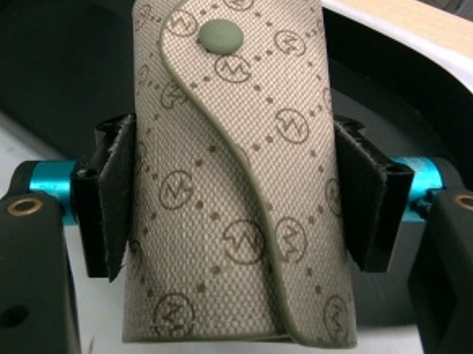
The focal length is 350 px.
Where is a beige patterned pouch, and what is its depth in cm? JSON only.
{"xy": [239, 278], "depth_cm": 8.0}
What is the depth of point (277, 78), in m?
0.096
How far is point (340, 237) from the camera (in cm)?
9.2
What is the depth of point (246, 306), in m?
0.079
